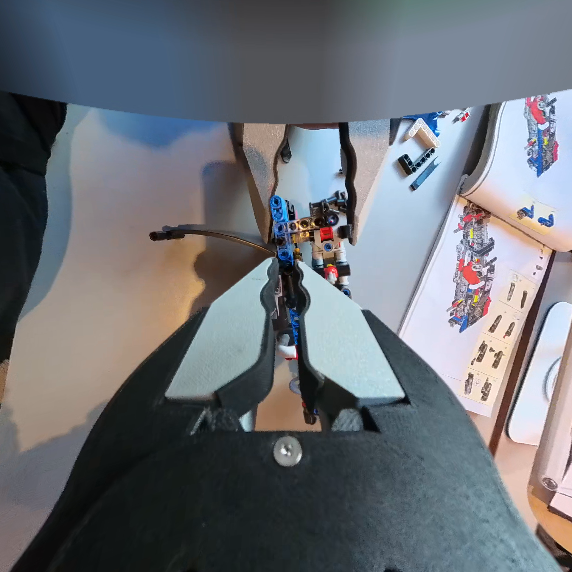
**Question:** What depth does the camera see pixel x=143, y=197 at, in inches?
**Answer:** 8.2 in.

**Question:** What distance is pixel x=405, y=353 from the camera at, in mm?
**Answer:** 77 mm.

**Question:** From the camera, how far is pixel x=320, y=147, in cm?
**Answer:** 24.3 cm.

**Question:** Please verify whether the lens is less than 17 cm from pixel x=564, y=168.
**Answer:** No.

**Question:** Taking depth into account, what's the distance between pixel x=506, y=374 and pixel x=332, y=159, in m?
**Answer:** 0.393 m.

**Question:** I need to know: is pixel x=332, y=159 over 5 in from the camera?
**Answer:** Yes.

